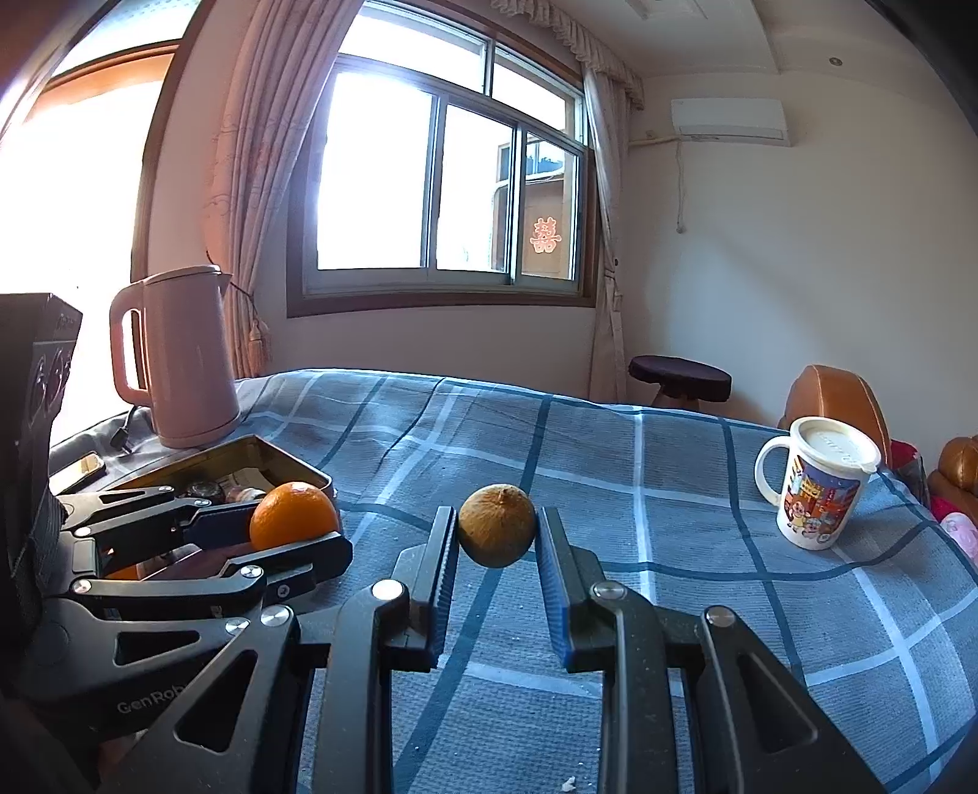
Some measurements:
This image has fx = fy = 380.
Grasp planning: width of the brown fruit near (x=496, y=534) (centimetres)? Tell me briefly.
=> Measured across, the brown fruit near (x=496, y=534) comes to 2.4 cm.
